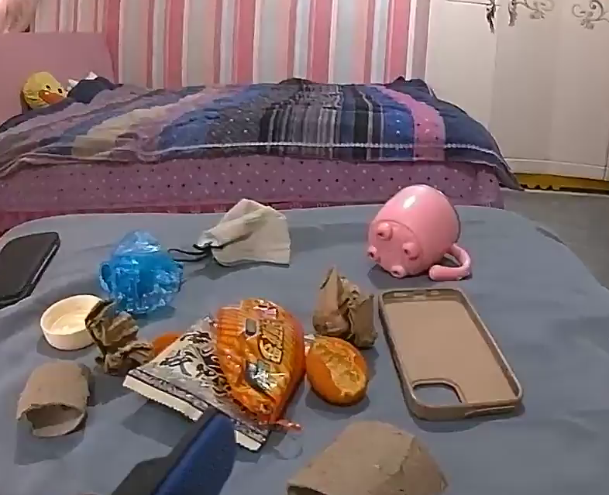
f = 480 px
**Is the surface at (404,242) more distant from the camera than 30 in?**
No.

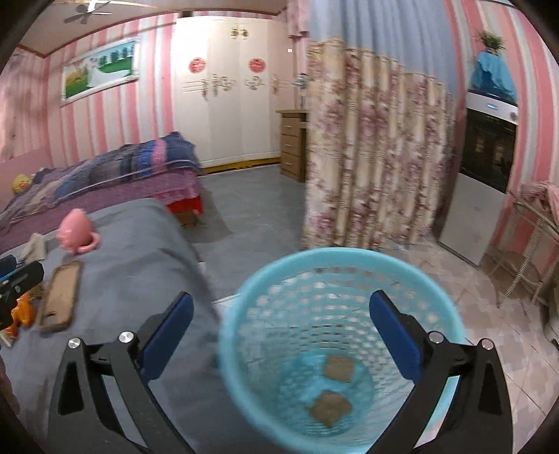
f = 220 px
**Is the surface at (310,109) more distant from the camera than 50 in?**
No.

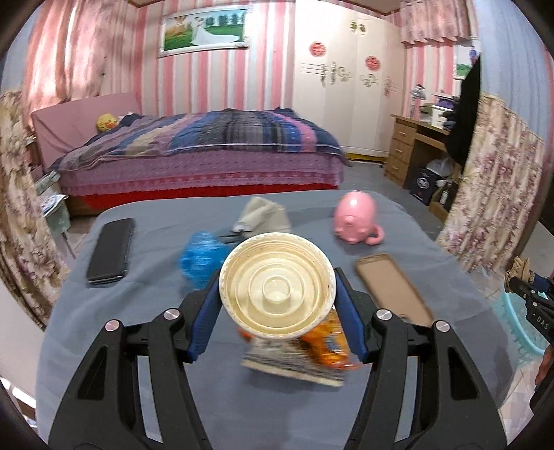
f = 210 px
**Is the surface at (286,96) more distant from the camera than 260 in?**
No.

